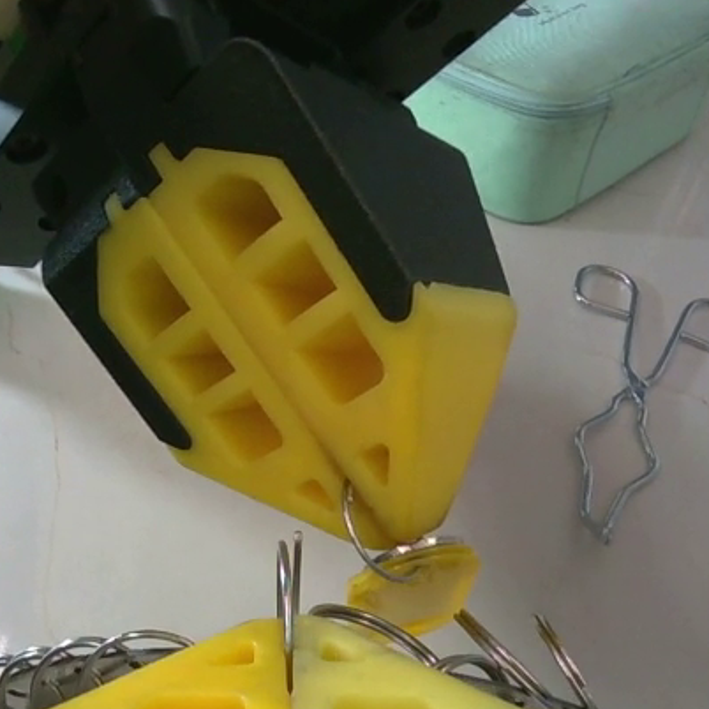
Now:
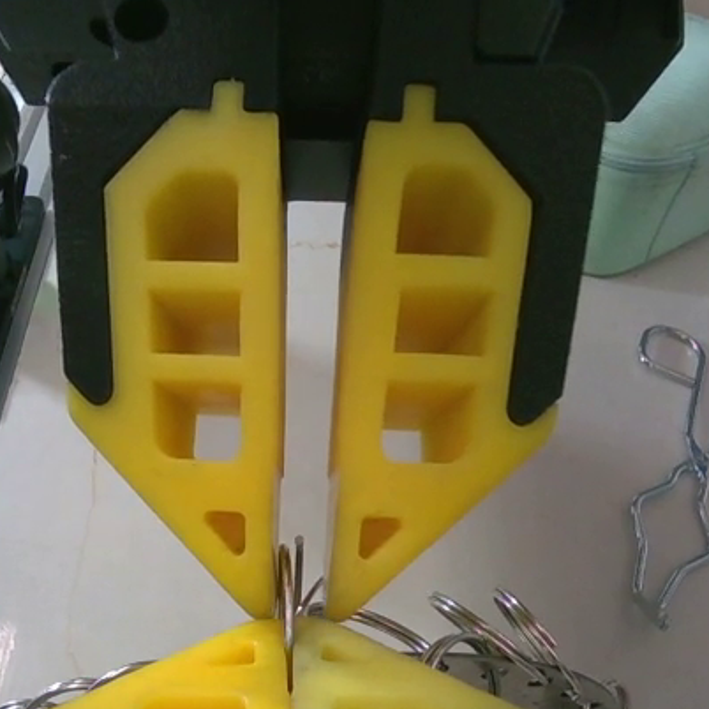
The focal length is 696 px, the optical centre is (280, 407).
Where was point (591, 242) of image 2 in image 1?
[521, 191]
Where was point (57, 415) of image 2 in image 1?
[15, 406]
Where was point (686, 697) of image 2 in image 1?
[637, 606]
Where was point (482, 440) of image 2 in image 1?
moved
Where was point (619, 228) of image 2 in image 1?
[546, 174]
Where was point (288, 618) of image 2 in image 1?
on the gripper
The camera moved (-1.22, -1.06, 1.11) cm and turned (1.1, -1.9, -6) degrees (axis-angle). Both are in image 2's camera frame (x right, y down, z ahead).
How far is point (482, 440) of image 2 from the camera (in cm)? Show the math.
Match in image 1: it moved, so can't triangulate
Depth by eye ≈ 8.5 cm
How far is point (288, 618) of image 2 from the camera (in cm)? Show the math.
Match in image 1: it moves with the camera, so can't triangulate
Depth by eye ≈ 8.7 cm
